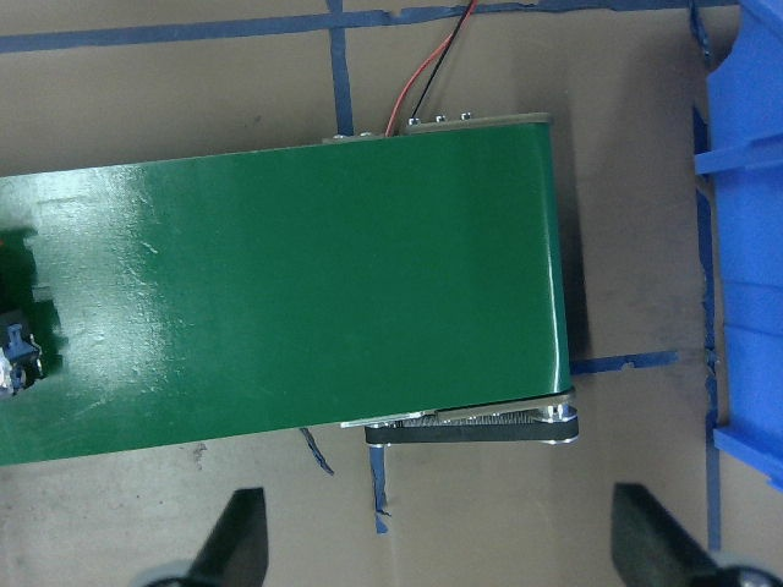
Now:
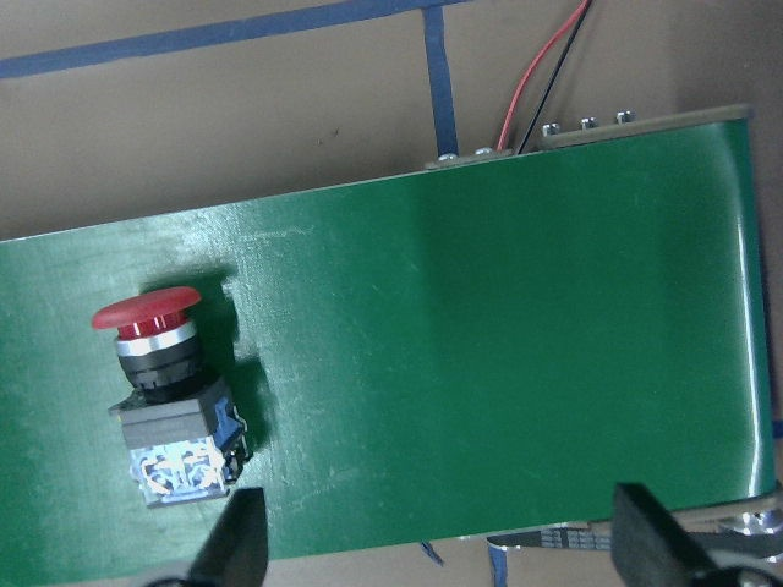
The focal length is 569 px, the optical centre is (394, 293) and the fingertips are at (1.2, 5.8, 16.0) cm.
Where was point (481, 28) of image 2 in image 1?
[374, 48]
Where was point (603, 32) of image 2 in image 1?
[464, 59]
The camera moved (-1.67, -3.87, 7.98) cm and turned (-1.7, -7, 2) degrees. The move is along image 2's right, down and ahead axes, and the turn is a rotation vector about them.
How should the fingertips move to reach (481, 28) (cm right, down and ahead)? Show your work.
Same point in image 1: (374, 48)
Lens distortion: small
With the camera's turn undone = (374, 48) rotated by (1.7, 7, -2) degrees = (435, 27)
Parallax in x = 435 − 481 = -46 px
Pixels from centre = 435 − 394 = 41 px
Depth = (focal length × move right − pixels from centre × move ahead) / parallax = (569 × (-1.67) − 41 × 7.98) / (-46) = (-950.23 − 327.18) / (-46) = -1277.41 / (-46) = 27.8 cm
Right of the camera = (x − centre x) × depth / focal length = (481 − 394) × 27.8 / 569 = 4.3 cm
Down from the camera = (y − centre y) × depth / focal length = (28 − 293) × 27.8 / 569 = -12.9 cm
Offset = (right, down, depth) − fingertips = (4.3, -12.9, 27.8) − (1.2, 5.8, 16.0) = (3.1, -18.7, 11.8) cm
Between the fingers? no
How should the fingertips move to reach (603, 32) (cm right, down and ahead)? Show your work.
Same point in image 1: (464, 59)
Lens distortion: small
With the camera's turn undone = (464, 59) rotated by (1.7, 7, -2) degrees = (528, 30)
Parallax in x = 528 − 603 = -75 px
Pixels from centre = 528 − 394 = 134 px
Depth = (focal length × move right − pixels from centre × move ahead) / parallax = (569 × (-1.67) − 134 × 7.98) / (-75) = (-950.23 − 1069.32) / (-75) = -2019.55 / (-75) = 26.9 cm
Right of the camera = (x − centre x) × depth / focal length = (603 − 394) × 26.9 / 569 = 9.9 cm
Down from the camera = (y − centre y) × depth / focal length = (32 − 293) × 26.9 / 569 = -12.3 cm
Offset = (right, down, depth) − fingertips = (9.9, -12.3, 26.9) − (1.2, 5.8, 16.0) = (8.7, -18.1, 10.9) cm
Between the fingers? no
